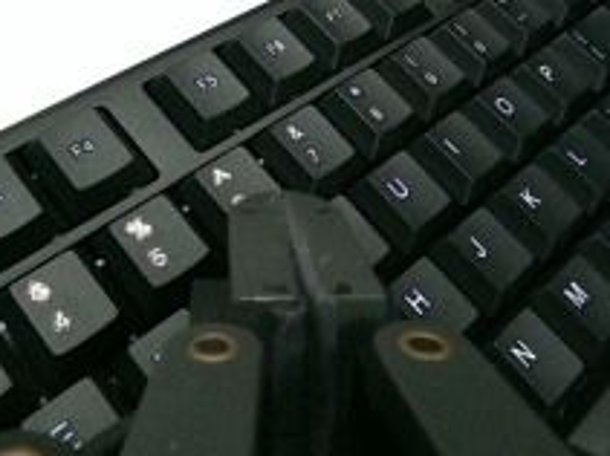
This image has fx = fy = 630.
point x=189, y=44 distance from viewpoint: 5.1 inches
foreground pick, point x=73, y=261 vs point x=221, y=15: point x=73, y=261
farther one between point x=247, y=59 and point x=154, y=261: point x=247, y=59
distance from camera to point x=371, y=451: 3.0 inches
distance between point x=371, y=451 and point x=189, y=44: 3.6 inches
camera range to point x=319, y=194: 4.8 inches
